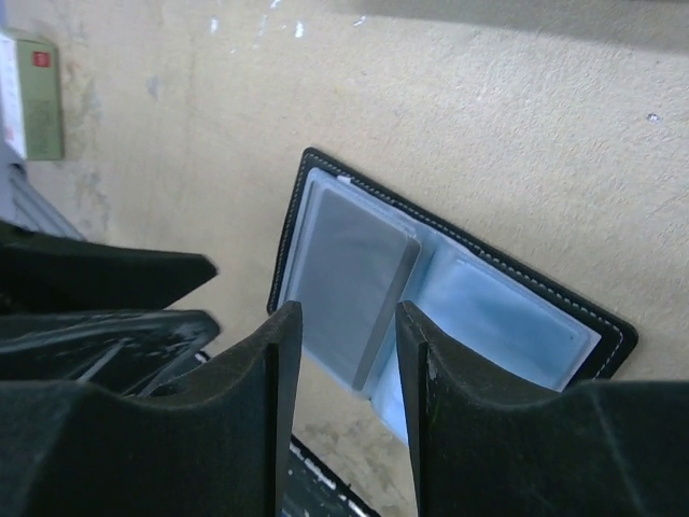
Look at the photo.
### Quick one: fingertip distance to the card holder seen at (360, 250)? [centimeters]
The distance from the fingertips to the card holder seen at (360, 250) is 4.2 cm.

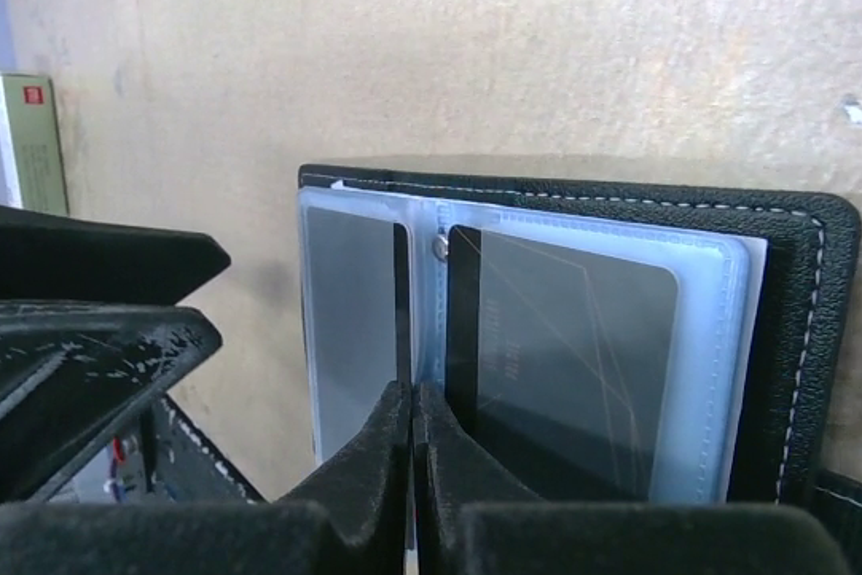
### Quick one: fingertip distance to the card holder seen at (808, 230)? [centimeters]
The distance from the fingertips to the card holder seen at (808, 230) is 9.0 cm.

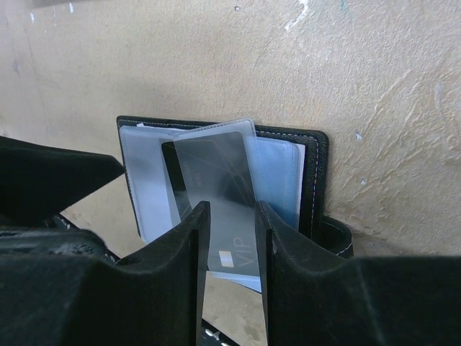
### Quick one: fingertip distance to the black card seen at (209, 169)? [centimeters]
The distance from the fingertips to the black card seen at (209, 169) is 2.5 cm.

